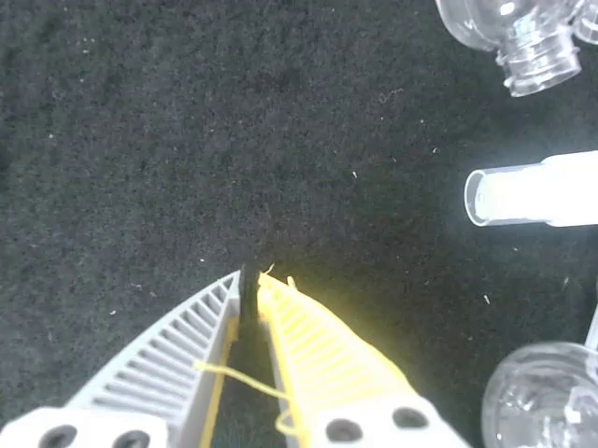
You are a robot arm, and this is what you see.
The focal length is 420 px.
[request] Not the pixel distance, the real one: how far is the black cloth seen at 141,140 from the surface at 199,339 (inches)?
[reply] ~3.3 in
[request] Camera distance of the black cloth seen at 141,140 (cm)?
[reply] ~15.4 cm
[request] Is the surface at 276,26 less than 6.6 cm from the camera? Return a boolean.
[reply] false
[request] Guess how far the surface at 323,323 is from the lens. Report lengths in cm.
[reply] ~10.6 cm
